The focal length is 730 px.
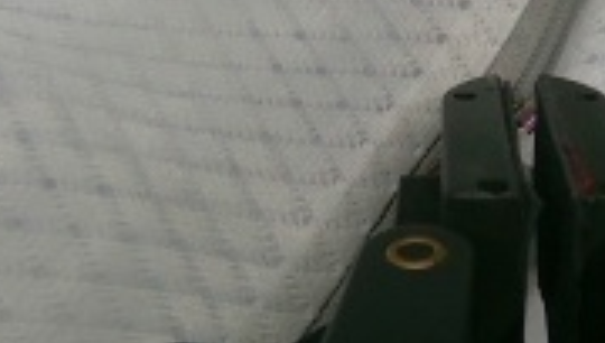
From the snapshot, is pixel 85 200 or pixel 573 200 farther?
pixel 85 200

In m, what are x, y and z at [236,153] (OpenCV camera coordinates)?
(-0.011, -0.003, 0.135)

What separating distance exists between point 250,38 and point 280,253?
0.134ft

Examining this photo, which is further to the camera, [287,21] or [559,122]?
[287,21]

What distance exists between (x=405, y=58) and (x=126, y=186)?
0.174 feet

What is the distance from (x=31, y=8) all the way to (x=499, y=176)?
0.103 m

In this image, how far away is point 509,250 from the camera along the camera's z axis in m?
0.074

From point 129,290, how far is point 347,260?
36 mm

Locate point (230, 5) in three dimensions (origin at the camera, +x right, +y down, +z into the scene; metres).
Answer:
(-0.013, -0.032, 0.142)

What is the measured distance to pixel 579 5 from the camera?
5.13 inches

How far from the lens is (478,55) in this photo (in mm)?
125

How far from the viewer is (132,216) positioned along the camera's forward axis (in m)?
0.133

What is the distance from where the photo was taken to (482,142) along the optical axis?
84 mm

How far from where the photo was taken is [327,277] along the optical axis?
128 millimetres

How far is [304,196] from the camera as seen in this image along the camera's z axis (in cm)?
13.2

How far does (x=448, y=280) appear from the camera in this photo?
66mm

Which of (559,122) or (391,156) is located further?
(391,156)

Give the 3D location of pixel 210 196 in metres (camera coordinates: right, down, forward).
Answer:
(-0.015, 0.004, 0.133)

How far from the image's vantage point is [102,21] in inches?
5.64
